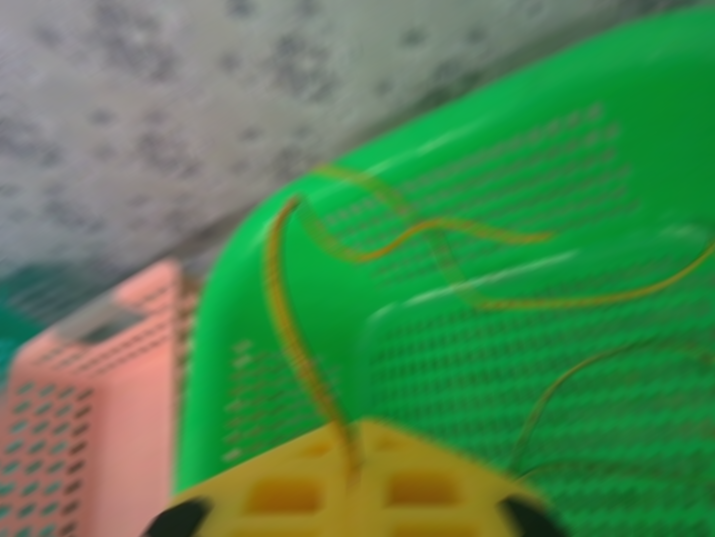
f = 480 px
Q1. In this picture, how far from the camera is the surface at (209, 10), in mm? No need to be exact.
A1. 222

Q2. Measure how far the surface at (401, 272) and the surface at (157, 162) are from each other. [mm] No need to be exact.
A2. 183

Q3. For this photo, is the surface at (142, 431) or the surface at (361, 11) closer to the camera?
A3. surface at (361, 11)

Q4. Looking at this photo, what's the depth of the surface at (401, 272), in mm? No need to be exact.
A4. 259

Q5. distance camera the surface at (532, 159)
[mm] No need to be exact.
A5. 192

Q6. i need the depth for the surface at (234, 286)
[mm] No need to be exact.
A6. 235

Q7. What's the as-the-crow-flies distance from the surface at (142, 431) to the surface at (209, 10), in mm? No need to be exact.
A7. 314

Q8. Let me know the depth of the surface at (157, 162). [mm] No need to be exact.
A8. 315

